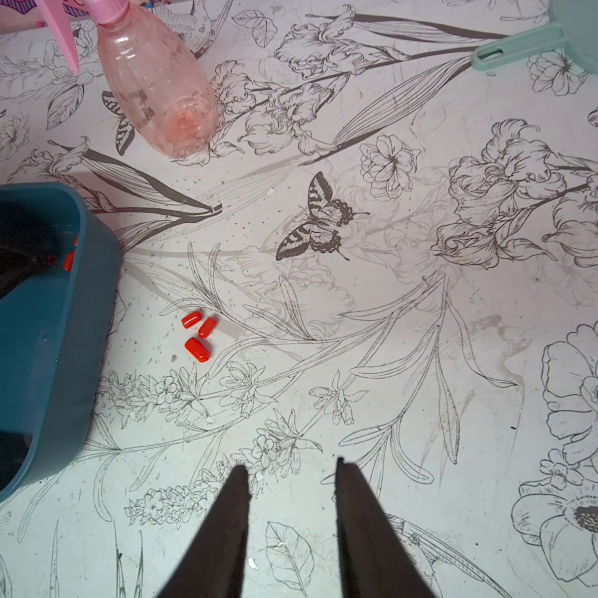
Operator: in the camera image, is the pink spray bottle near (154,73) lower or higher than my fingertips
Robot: In the camera image, the pink spray bottle near (154,73) appears higher than the fingertips.
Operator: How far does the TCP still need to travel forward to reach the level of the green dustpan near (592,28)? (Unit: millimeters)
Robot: The green dustpan near (592,28): 311 mm.
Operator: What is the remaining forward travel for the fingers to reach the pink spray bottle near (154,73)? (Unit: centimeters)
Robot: Around 26.8 cm forward.
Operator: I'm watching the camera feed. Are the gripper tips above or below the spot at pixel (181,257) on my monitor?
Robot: The gripper tips appear below the spot at pixel (181,257) in the photo.
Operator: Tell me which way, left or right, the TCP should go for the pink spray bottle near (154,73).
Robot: It's left for the pink spray bottle near (154,73).
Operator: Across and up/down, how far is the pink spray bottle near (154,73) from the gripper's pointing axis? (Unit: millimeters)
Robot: Move 120 mm left and 115 mm up.
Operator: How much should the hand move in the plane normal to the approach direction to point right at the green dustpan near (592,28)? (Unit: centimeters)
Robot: Shift 26.9 cm right and 15.2 cm up.
